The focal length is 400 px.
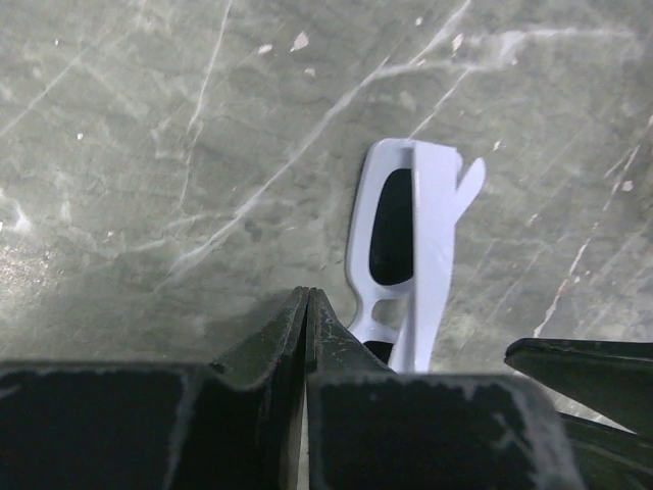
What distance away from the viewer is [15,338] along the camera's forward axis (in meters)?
0.127

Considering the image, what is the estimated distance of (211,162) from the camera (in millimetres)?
136

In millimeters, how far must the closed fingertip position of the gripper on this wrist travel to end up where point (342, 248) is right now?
25

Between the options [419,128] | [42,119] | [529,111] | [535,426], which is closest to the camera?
[535,426]

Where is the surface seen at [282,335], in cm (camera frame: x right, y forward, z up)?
(-1.0, 9.5, -2.1)

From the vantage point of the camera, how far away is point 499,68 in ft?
0.565

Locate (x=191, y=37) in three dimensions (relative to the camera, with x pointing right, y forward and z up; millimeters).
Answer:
(-42, 124, 66)

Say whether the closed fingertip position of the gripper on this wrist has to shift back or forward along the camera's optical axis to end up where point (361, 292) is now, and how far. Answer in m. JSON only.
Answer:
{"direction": "forward", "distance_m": 0.020}

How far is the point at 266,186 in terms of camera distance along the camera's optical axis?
0.478ft

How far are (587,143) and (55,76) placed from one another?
232mm

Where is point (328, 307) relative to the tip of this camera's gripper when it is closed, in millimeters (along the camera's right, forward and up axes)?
(-1, -28, 1)

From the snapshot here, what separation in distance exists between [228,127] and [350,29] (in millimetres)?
57

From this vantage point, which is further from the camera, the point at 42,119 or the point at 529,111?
the point at 529,111

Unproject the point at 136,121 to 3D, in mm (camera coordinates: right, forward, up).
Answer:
(-59, 124, 39)

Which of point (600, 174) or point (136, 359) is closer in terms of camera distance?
point (136, 359)

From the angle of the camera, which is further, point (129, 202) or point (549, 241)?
point (549, 241)

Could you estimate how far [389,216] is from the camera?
163 millimetres

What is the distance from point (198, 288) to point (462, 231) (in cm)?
12.0

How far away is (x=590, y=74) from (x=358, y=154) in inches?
5.19

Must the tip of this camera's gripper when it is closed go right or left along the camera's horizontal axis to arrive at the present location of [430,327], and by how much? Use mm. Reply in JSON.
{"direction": "right", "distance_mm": 38}

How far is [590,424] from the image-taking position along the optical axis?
121 mm

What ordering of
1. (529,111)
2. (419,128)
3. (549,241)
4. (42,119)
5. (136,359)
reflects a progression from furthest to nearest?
(549,241) > (529,111) > (419,128) > (136,359) > (42,119)

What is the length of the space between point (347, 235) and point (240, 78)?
0.071 meters

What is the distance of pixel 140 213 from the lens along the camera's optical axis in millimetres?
132

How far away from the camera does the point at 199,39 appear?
12.5 cm

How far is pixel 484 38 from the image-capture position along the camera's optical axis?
165 millimetres
